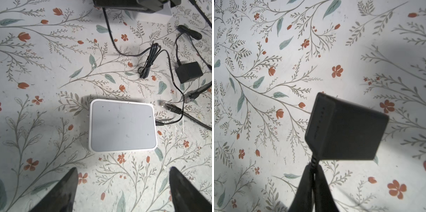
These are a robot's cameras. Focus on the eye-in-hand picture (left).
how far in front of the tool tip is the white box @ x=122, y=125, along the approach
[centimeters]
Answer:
~8.4 cm
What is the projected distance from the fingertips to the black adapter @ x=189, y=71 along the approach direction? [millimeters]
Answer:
~196 mm
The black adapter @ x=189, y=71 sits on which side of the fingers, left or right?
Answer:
right
